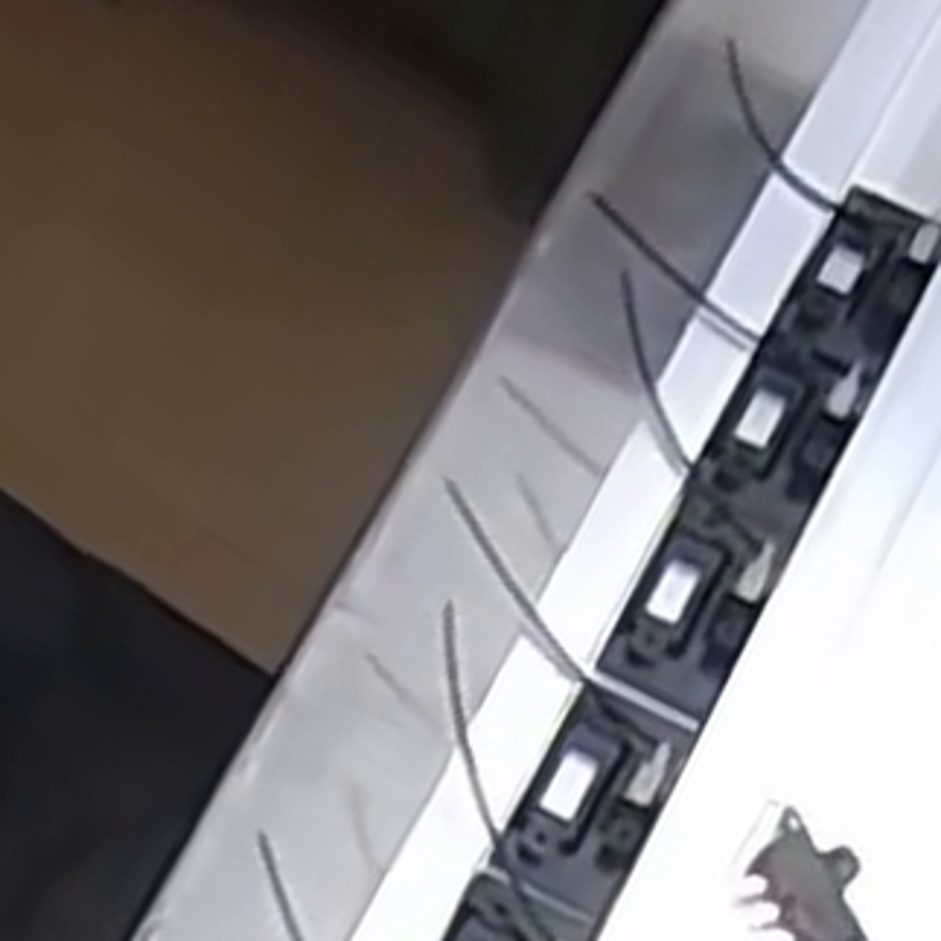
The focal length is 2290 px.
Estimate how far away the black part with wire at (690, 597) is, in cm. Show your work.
Endpoints: (738, 521), (648, 696)
Physical size ≈ 2.7 cm
Size in pixels = √((738 - 648)² + (696 - 521)²) = 197 px
Distance from the camera = focal length · physical size / size in pixels = 2290 · 2.7 / 197 = 31.4 cm
